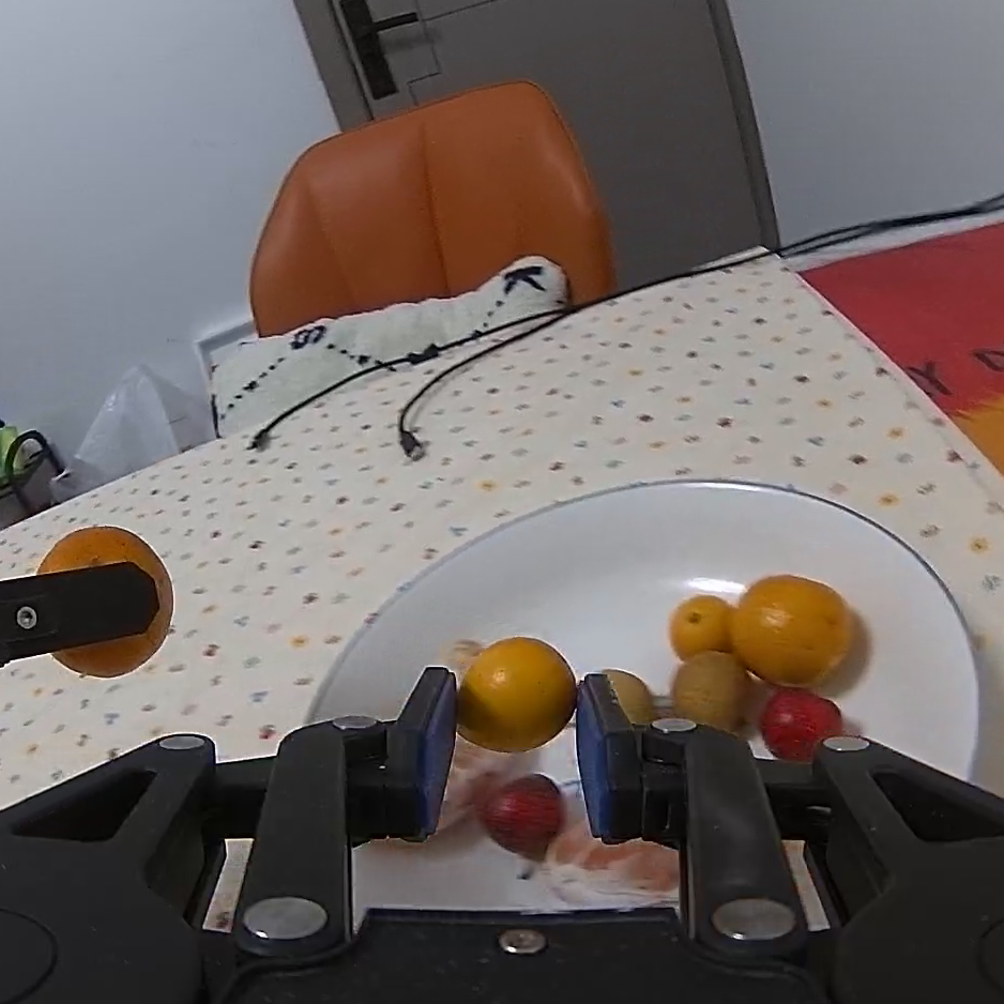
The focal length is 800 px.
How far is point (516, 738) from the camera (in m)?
0.131
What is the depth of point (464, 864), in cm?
22.5
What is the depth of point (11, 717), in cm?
36.5
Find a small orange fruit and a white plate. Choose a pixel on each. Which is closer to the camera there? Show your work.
Small orange fruit: at (793, 628), depth: about 22.3 cm
White plate: at (591, 575), depth: about 29.9 cm
Comparison: 22.3 < 29.9
Closer: small orange fruit
